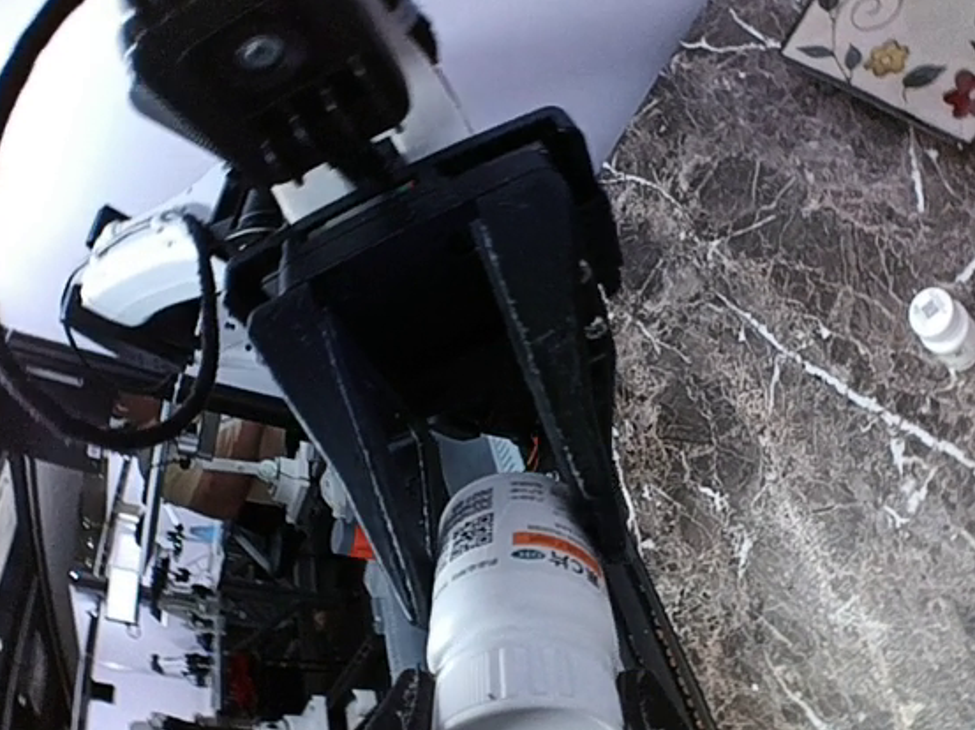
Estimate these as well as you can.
1. Suppose someone stood far beyond both objects, looking straight back toward the camera. Which would be farther from them, the flowered tile at pixel column 931, row 43 or the white pill bottle at pixel column 524, row 644?
the white pill bottle
2. To tow the flowered tile at pixel column 931, row 43 closer to the centre of the photo, which side of it should the rope be tied to, right or left?
left
3. Reading the picture like a line of English text, which of the white pill bottle at pixel column 524, row 644 or the flowered tile at pixel column 931, row 43 would you reach last?
the flowered tile
